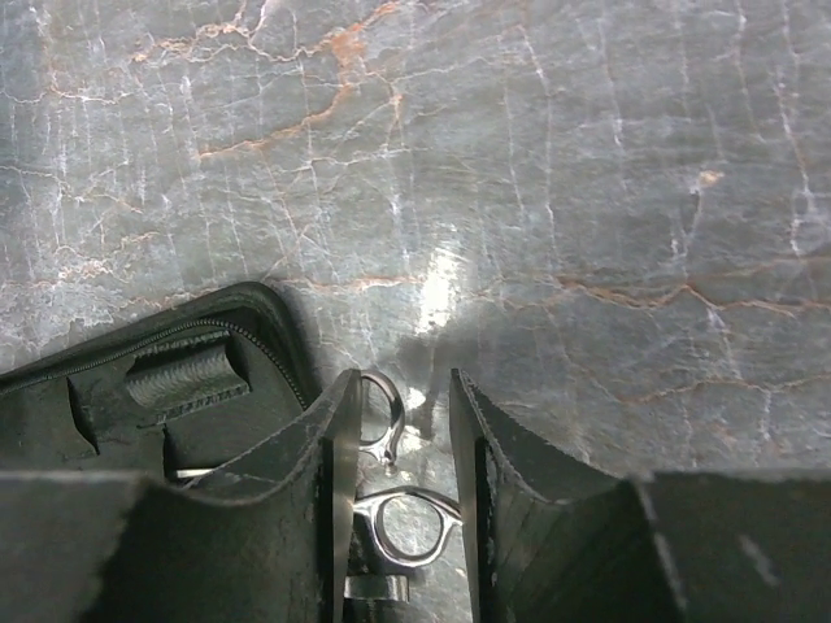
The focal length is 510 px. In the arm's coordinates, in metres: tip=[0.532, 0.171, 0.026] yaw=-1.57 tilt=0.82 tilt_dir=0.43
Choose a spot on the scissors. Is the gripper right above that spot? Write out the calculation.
Scissors: at (382, 448)
Where the gripper would land: (420, 375)
Gap right in the image ≈ -0.014 m
Gap up in the image ≈ -0.027 m
Image right, in the arm's axes = (cos(yaw), sin(yaw)) = (cos(-1.57), sin(-1.57)) = (0.001, -1.000)
Image up, in the arm's axes = (-sin(yaw), cos(yaw)) = (1.000, 0.001)
Move = gap right × image right + gap up × image up = -0.014 × (0.001, -1.000) + (-0.027) × (1.000, 0.001) = (-0.027, 0.014) m
Goal = tip + move = (0.532, 0.171) + (-0.027, 0.014) = (0.505, 0.185) m
Length of the move = √((-0.027)² + 0.014²) = 0.030 m
Lined up (within 0.02 m)? 0.030 ≥ 0.02, so no
